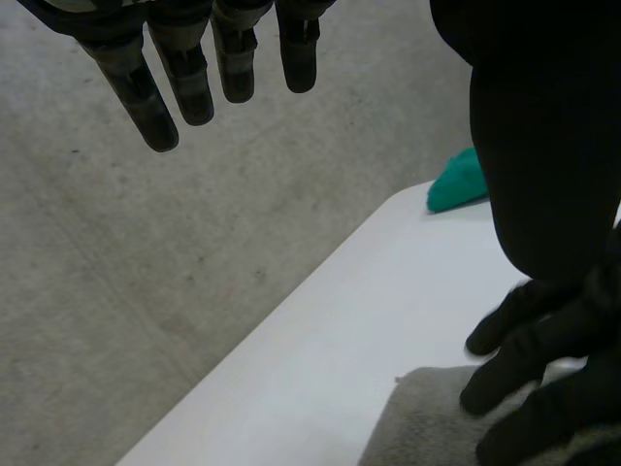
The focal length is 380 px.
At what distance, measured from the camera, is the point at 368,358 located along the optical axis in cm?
43.1

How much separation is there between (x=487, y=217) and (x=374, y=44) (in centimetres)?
68.9

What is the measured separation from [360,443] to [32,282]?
0.51 meters

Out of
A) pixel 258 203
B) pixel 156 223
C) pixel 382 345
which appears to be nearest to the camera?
pixel 382 345

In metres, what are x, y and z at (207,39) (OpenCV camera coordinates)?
(-0.207, -0.391, 0.751)

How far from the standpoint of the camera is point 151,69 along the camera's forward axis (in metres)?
0.68

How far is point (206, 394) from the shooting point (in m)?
0.60

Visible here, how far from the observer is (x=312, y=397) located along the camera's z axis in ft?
1.40

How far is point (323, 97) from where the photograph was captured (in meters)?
0.91

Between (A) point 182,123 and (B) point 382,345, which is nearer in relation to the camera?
(B) point 382,345

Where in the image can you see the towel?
(426, 426)

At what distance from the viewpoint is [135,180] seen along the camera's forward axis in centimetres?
64.4

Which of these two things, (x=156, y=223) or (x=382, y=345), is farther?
(x=156, y=223)

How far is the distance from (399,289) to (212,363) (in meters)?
0.37

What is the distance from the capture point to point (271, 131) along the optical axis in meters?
0.81

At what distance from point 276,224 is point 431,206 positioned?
12.12 inches

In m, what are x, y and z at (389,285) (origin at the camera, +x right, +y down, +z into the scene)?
(0.113, 0.072, 0.553)

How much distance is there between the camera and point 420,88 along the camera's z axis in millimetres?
1121
